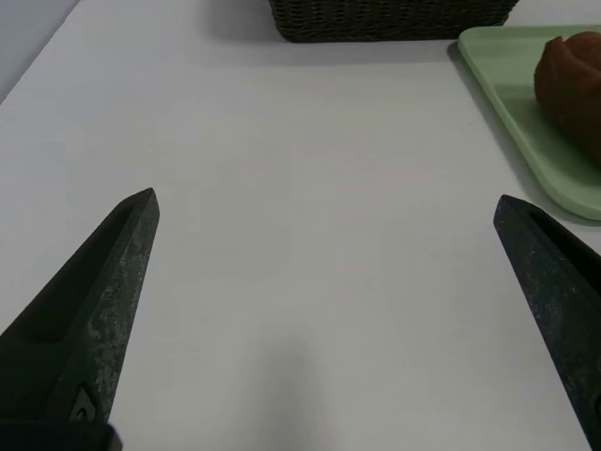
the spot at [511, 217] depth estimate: 116 millimetres
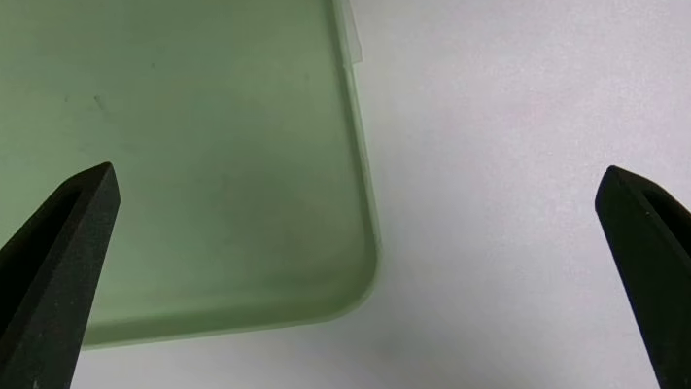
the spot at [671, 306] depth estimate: 97 millimetres
